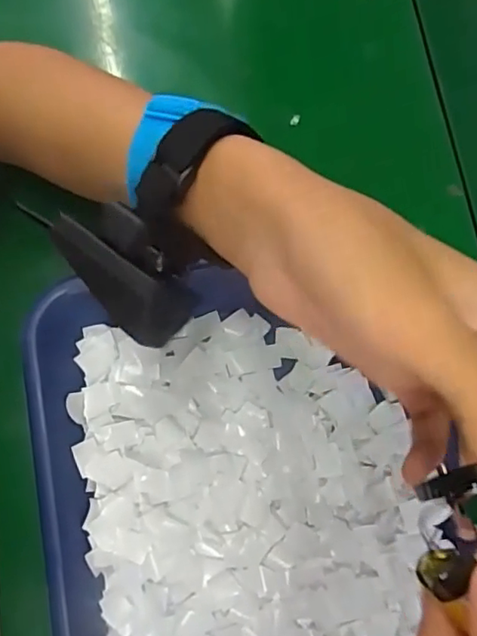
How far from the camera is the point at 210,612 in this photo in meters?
0.318

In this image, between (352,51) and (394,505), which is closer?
(394,505)

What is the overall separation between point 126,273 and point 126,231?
1.7cm

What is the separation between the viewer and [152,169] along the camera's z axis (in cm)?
24.1

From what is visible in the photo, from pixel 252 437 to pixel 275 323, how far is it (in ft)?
0.247

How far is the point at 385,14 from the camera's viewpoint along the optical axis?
0.450m

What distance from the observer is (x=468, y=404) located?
6.52 inches

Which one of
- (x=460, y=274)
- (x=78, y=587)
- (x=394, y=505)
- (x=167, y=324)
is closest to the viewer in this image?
(x=460, y=274)

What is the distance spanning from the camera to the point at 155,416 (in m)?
0.347

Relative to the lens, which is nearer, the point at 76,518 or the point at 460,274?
the point at 460,274

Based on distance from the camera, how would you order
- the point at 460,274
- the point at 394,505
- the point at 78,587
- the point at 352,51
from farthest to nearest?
the point at 352,51 → the point at 394,505 → the point at 78,587 → the point at 460,274

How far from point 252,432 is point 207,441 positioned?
0.028 metres

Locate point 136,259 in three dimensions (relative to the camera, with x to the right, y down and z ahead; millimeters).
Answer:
(-40, -22, 226)

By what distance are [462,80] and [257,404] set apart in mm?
305

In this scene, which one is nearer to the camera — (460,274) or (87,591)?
(460,274)

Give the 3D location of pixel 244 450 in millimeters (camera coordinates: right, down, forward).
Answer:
(3, 81, 345)

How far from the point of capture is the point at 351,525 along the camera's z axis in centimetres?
33.5

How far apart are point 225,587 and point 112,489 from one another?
86 millimetres

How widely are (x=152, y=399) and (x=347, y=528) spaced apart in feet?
0.456

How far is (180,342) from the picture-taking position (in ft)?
1.205

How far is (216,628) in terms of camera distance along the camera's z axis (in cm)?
31.6

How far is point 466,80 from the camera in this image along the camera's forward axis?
1.509 ft

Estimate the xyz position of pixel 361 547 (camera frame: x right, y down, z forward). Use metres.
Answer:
(0.071, 0.135, 0.331)
